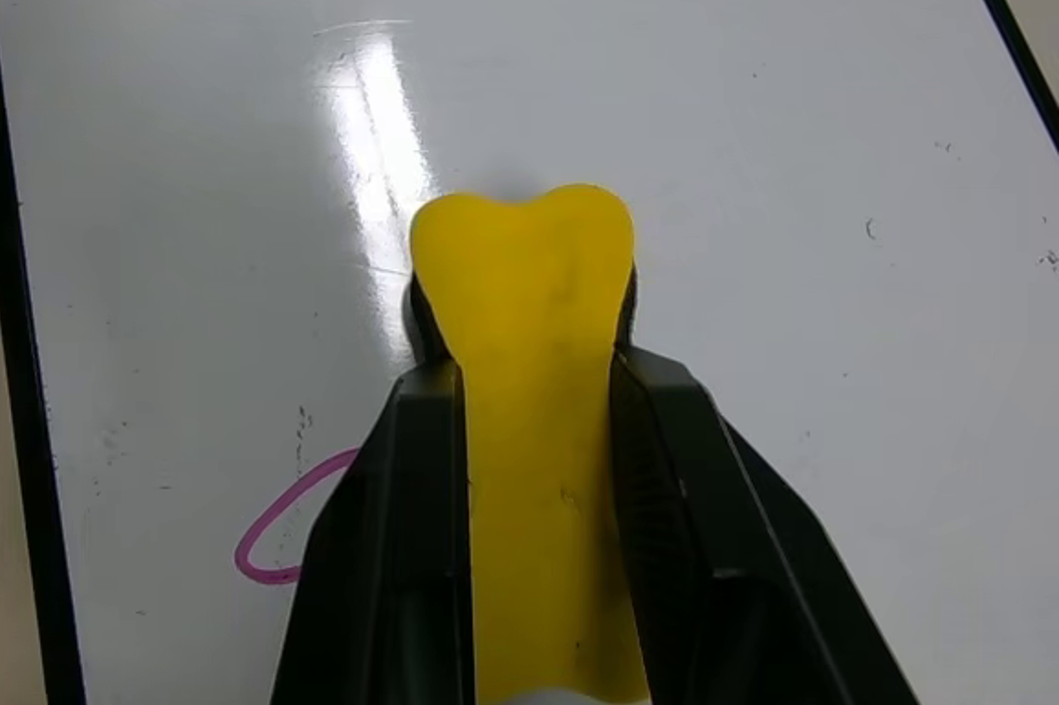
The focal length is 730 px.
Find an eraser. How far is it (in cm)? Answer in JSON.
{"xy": [524, 423], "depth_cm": 9.4}
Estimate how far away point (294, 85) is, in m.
0.121
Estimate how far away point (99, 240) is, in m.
0.111
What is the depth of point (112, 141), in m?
0.115
